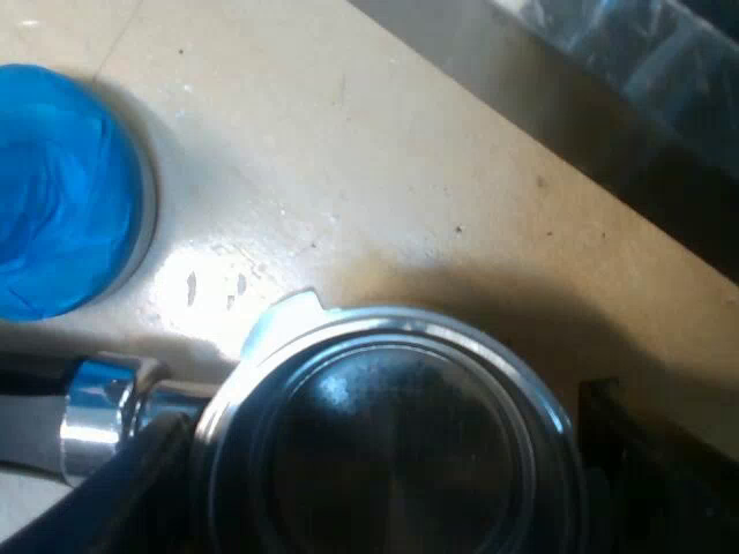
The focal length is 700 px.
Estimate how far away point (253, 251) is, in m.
0.146
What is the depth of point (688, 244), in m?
0.115
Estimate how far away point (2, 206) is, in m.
0.119
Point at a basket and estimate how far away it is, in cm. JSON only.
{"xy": [393, 450], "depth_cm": 13.1}
